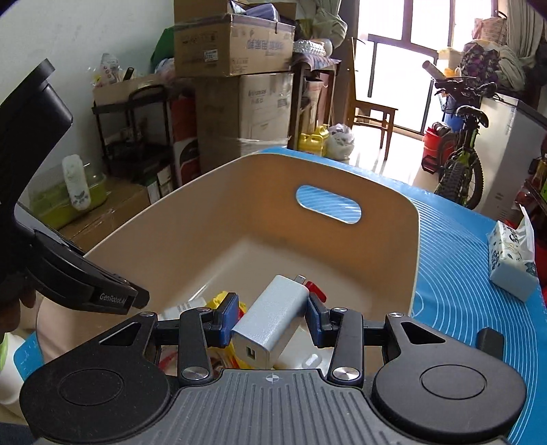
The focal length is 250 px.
Question: From where this photo was taken, how far away is the handle cutout seen at (x=328, y=204) (centimetres)?
Answer: Close to 42.5 cm.

Question: The grey charger seen at (x=270, y=320) is how far from the camera (centimetres)?
Answer: Its depth is about 11.1 cm.

Question: Going by depth from the camera, is point (x=417, y=234) the nearer one relative to point (x=183, y=72)?
Answer: Yep.

Question: How far does the camera sit from point (x=200, y=164) (centimetres)?
Answer: Roughly 111.4 cm.

Question: camera to point (x=258, y=273) distance pls
I need it in centimetres.
Answer: Depth: 29.9 cm.

Question: Depth to point (x=243, y=208), please. I need it in centimetres.
Answer: Somewhere near 31.0 cm.

Question: I want to know how far the grey charger seen at (x=270, y=320) is from point (x=243, y=208). I need it in centimetres.
Answer: ~21.6 cm

